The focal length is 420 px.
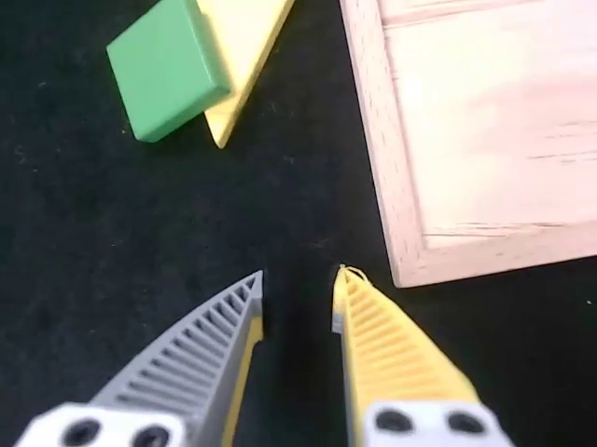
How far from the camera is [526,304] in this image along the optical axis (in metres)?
0.13

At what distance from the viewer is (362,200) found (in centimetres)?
13.6

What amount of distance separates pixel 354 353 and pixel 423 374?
0.01 metres

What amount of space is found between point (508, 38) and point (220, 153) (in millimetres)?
100

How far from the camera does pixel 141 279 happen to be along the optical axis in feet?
0.45

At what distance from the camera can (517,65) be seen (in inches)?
5.35

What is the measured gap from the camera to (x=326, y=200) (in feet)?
0.45

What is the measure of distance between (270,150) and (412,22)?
6.2cm

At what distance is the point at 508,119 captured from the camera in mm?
134

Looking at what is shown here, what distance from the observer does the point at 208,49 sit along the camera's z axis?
126 mm

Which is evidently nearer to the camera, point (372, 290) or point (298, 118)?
point (372, 290)

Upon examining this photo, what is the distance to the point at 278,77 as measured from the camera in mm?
143

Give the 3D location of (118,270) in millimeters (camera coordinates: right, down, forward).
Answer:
(-55, 17, 138)

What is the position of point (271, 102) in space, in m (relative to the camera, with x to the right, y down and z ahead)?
(-0.006, -0.039, 0.142)

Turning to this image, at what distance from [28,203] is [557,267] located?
0.561 feet

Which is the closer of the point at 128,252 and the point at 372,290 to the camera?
the point at 372,290

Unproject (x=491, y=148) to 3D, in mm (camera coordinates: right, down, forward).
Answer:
(63, -22, 133)

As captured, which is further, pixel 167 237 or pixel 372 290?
pixel 167 237

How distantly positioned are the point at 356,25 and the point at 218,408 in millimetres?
120

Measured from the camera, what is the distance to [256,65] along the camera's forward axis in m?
0.14

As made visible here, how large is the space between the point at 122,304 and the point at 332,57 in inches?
4.21
